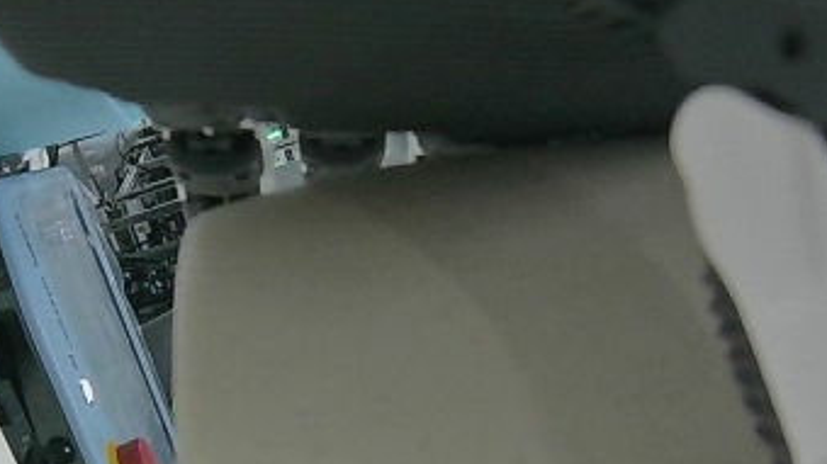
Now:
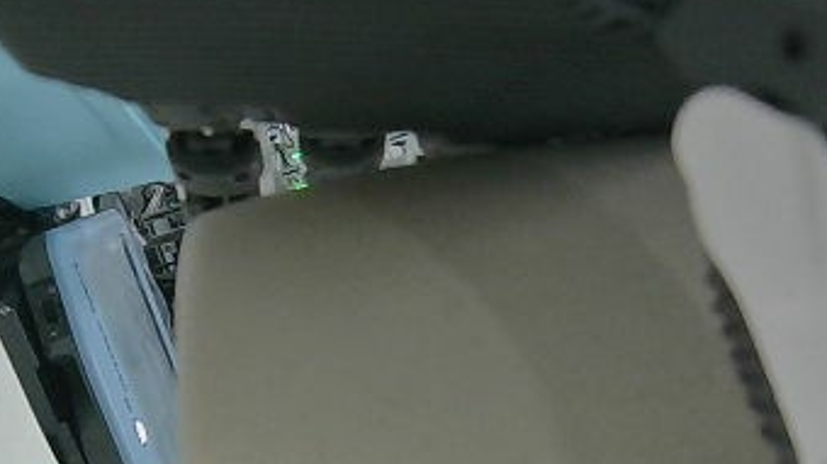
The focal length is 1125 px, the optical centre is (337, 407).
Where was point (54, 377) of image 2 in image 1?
out of view
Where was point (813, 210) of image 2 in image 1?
on the gripper
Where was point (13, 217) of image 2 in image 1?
out of view
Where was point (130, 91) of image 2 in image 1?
on the gripper
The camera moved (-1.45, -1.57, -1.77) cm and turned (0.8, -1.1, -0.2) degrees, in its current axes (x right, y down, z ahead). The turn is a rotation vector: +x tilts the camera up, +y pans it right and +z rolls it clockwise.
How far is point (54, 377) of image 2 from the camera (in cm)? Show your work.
Same point in image 1: out of view, so can't triangulate
Depth ≈ 63.6 cm
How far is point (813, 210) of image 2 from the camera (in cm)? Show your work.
Same point in image 1: it moves with the camera, so can't triangulate
Depth ≈ 7.5 cm
